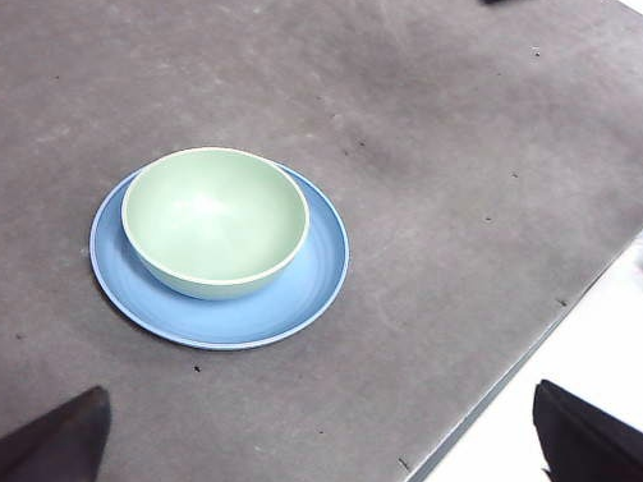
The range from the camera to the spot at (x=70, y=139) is 21 in.
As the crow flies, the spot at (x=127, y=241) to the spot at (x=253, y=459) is 8 in.
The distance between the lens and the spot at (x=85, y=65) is 24 in.
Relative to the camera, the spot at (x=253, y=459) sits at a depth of 15 in.
